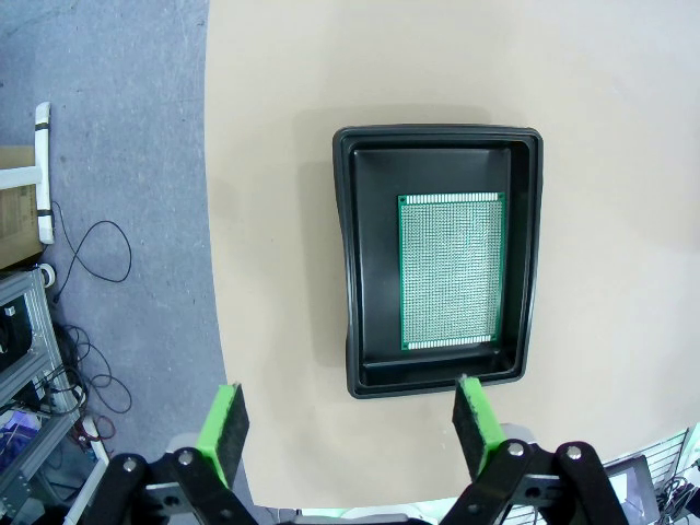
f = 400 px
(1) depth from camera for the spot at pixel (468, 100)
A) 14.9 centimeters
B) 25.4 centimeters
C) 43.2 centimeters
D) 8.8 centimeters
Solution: B
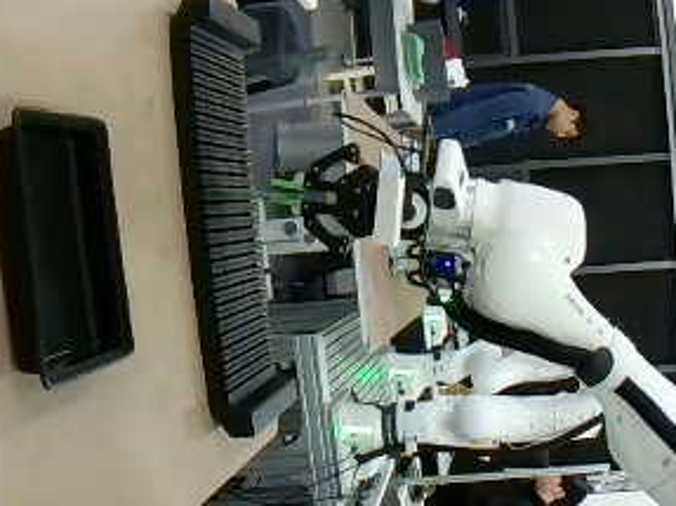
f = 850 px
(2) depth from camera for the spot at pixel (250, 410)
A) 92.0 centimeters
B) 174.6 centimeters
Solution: A
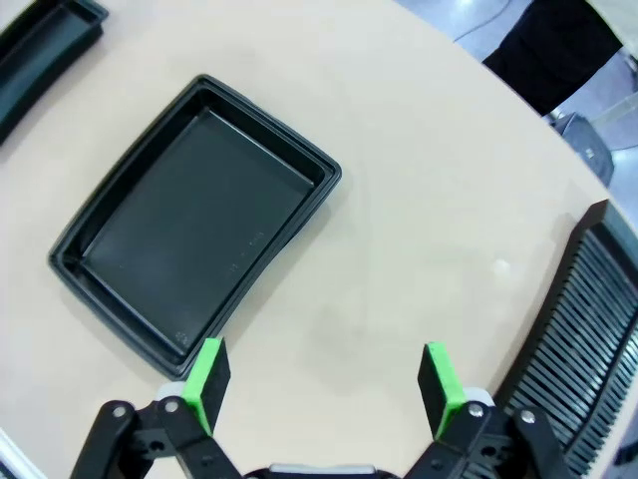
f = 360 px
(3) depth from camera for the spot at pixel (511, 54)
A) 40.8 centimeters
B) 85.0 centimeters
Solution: B
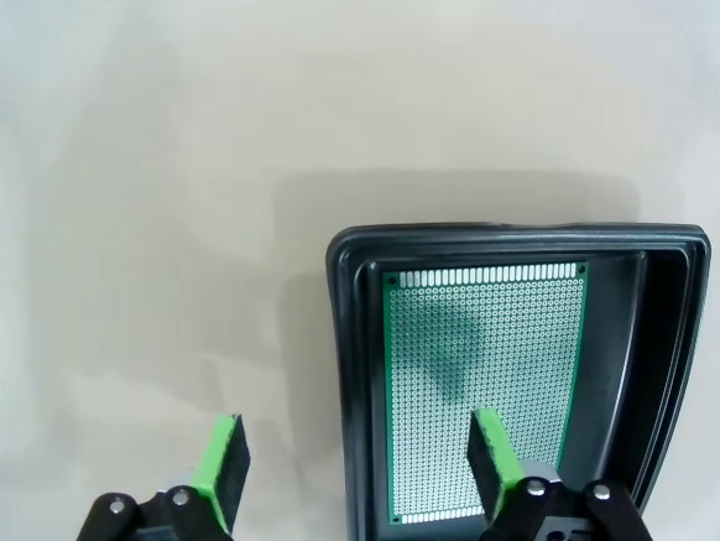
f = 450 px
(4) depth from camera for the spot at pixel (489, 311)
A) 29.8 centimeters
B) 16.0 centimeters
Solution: B
